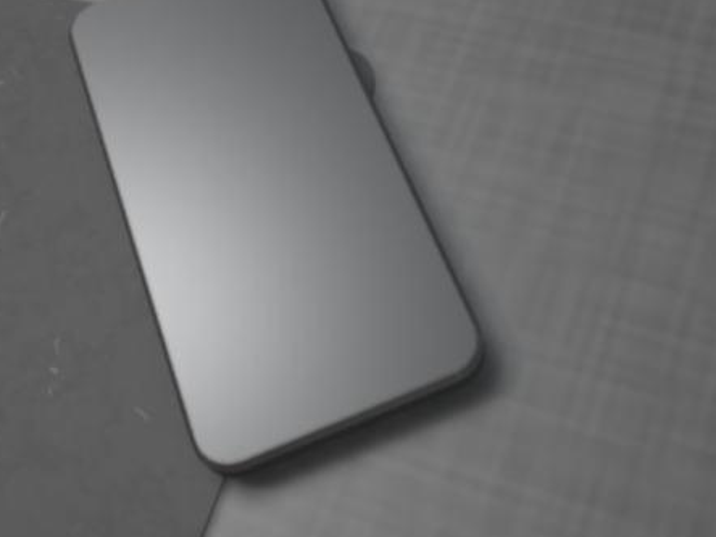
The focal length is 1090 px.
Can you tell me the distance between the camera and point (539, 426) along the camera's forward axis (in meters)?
0.239

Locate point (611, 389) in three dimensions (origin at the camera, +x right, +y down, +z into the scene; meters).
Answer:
(0.056, 0.026, 0.240)

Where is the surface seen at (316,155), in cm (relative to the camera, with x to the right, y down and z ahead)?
(-1.0, -2.8, 26.6)

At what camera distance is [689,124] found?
0.264 metres

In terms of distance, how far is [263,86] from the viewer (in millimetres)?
278

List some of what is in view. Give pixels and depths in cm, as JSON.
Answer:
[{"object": "phone", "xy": [268, 210], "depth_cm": 26.2}]

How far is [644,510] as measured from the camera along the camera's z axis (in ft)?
0.747

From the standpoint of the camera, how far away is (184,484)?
24.4 centimetres

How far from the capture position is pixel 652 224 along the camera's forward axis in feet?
0.836

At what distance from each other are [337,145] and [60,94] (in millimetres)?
86

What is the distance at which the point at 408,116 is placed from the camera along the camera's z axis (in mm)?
278

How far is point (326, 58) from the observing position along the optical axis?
27.8 centimetres

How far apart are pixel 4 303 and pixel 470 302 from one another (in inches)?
4.59
